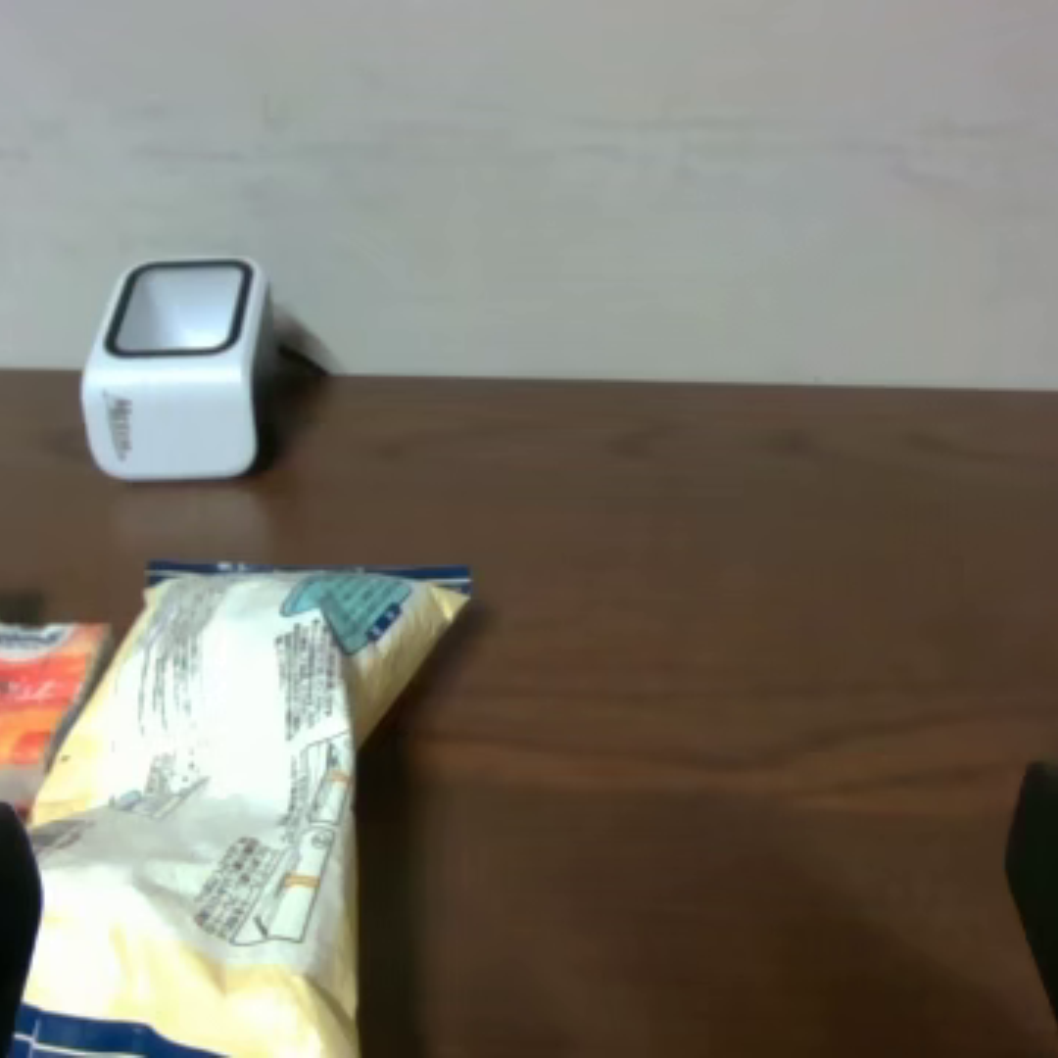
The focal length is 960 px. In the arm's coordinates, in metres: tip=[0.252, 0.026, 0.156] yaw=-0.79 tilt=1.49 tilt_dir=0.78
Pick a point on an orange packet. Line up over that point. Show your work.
Orange packet: pixel (16, 680)
Going straight down, the gripper lands: below the image
Offset right in the image ≈ -0.172 m
Offset up in the image ≈ 0.194 m
Image right, in the arm's axes = (cos(yaw), sin(yaw)) = (cos(-0.79), sin(-0.79)) = (0.704, -0.710)
Image up, in the arm's axes = (-sin(yaw), cos(yaw)) = (0.710, 0.704)
Move = offset right × image right + offset up × image up = -0.172 × (0.704, -0.710) + 0.194 × (0.710, 0.704) = (0.017, 0.259) m
New position = tip + move = (0.252, 0.026) + (0.017, 0.259) = (0.269, 0.285) m
Distance to move = √(0.017² + 0.259²) = 0.260 m
Lined up to begin with (within 0.02 m)? 0.260 ≥ 0.02, so no
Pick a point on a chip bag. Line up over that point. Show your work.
Chip bag: pixel (192, 812)
Going straight down, the gripper lands: below the image
Offset right in the image ≈ -0.088 m
Offset up in the image ≈ 0.124 m
Image right, in the arm's axes = (cos(yaw), sin(yaw)) = (cos(-0.79), sin(-0.79)) = (0.704, -0.710)
Image up, in the arm's axes = (-sin(yaw), cos(yaw)) = (0.710, 0.704)
Move = offset right × image right + offset up × image up = -0.088 × (0.704, -0.710) + 0.124 × (0.710, 0.704) = (0.026, 0.150) m
New position = tip + move = (0.252, 0.026) + (0.026, 0.150) = (0.278, 0.176) m
Distance to move = √(0.026² + 0.150²) = 0.152 m
Lined up to begin with (within 0.02 m)? 0.152 ≥ 0.02, so no
